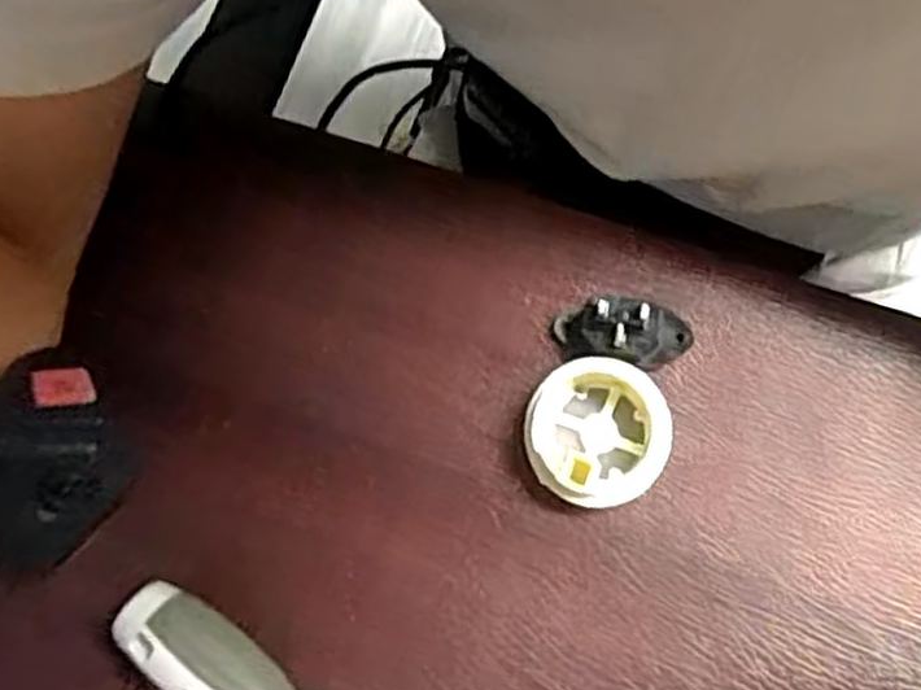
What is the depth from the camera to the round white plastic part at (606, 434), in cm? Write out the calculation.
Opposite edges: (596, 357), (596, 511)
Actual size parallel to the image plane ≈ 5.2 cm
Apparent size = 511 − 357 = 154 px
Focal length ≈ 950 px
Depth = focal length × actual size / apparent size = 950 × 5.2 / 154 = 32.1 cm
